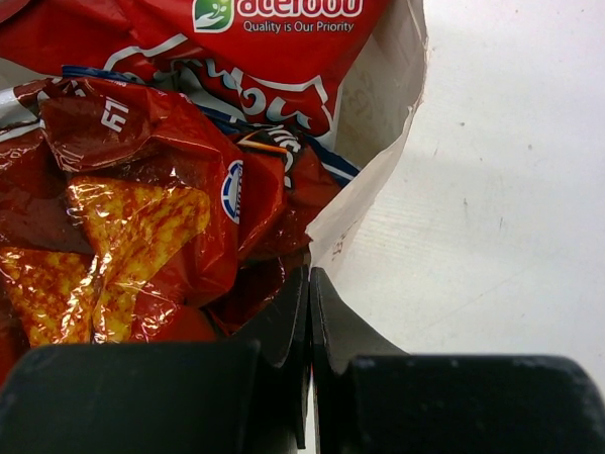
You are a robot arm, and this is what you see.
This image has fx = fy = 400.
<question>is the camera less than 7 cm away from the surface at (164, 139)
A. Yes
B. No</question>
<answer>B</answer>
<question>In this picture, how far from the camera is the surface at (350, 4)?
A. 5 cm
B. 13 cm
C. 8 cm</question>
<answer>B</answer>
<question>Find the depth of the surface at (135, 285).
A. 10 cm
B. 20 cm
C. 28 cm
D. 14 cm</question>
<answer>D</answer>
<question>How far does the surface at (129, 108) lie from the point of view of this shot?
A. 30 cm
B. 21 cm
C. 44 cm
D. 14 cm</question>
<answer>D</answer>
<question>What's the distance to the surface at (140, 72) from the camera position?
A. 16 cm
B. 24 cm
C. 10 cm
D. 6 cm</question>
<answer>A</answer>
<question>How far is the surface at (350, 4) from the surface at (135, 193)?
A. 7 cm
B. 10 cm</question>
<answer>B</answer>
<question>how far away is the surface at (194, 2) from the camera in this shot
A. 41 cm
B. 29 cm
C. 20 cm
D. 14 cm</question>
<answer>D</answer>
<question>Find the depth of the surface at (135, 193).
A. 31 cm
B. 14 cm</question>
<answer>B</answer>
